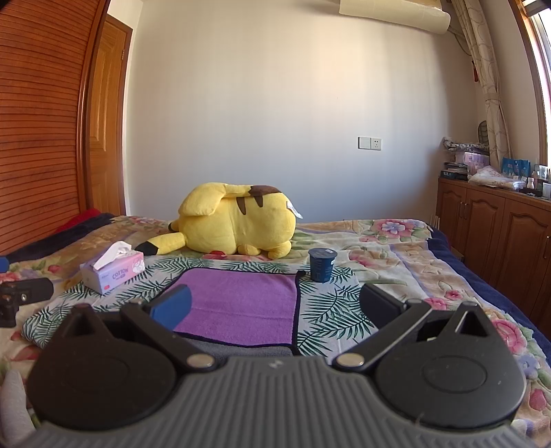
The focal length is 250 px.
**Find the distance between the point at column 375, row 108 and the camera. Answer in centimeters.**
155

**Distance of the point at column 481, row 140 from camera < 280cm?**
Yes

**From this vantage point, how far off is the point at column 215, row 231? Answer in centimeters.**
75

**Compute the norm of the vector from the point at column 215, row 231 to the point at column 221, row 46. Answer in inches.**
62

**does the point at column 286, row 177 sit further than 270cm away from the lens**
No

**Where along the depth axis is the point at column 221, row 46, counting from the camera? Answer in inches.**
60

